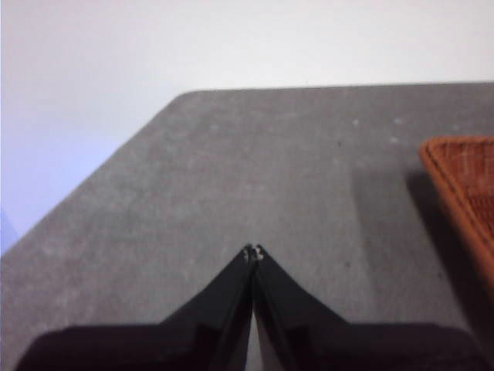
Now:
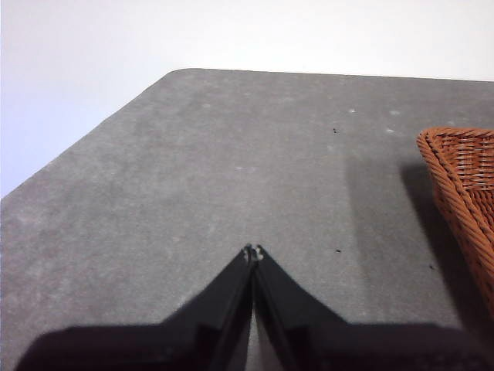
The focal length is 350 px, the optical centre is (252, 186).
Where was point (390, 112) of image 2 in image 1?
[394, 120]
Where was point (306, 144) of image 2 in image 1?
[311, 159]
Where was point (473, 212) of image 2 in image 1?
[473, 221]
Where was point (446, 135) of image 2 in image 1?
[447, 145]
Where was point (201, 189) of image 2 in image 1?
[213, 211]
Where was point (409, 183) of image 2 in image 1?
[415, 192]
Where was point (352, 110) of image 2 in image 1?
[356, 122]
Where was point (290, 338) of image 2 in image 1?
on the gripper
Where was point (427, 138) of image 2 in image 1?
[428, 150]
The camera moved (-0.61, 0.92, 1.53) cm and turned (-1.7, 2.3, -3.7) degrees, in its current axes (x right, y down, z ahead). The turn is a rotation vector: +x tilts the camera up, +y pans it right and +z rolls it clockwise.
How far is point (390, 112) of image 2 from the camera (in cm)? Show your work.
Match in image 1: (394, 120)
Lens distortion: small
Corrected for the turn = (394, 120) rotated by (1.7, -2.3, 3.7) degrees = (383, 119)
Disparity in x = 383 - 390 = -7 px, too small to triangulate
Depth by eye ≈ 56.0 cm
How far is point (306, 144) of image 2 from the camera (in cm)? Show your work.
Match in image 1: (311, 159)
Lens distortion: small
Corrected for the turn = (311, 159) rotated by (1.7, -2.3, 3.7) degrees = (299, 152)
Disparity in y = 152 - 144 = 8 px, too small to triangulate
Depth by eye ≈ 47.0 cm
